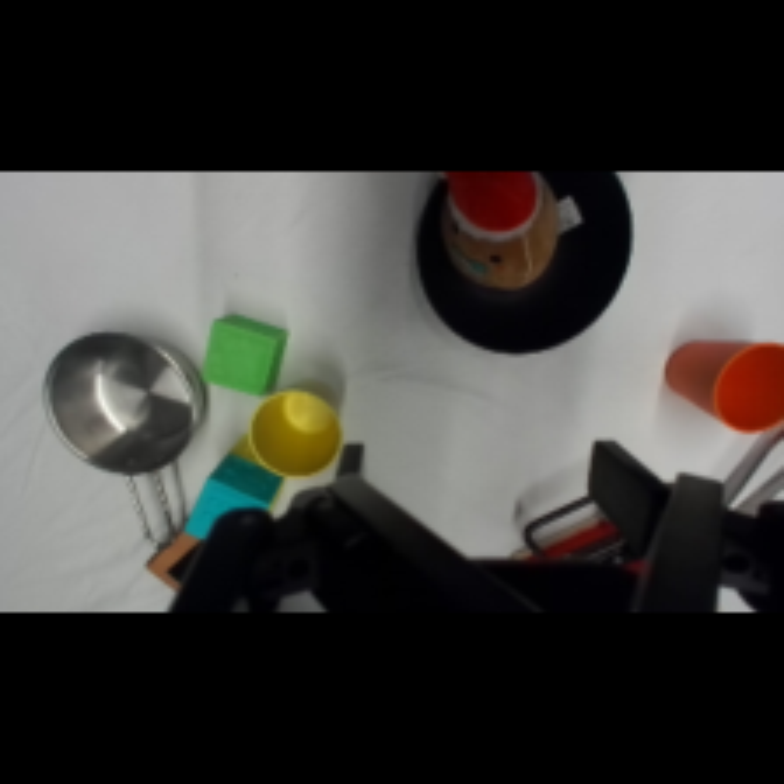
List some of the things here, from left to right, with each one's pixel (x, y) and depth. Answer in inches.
metal pan: [127, 407]; 17.0 in
brown block: [169, 565]; 17.5 in
teal block: [236, 484]; 14.3 in
green block: [243, 355]; 15.0 in
yellow cup: [295, 435]; 17.2 in
gingerbread plush toy: [502, 229]; 11.8 in
black bowl: [586, 274]; 15.4 in
orange cup: [740, 386]; 16.2 in
metal tongs: [761, 449]; 18.3 in

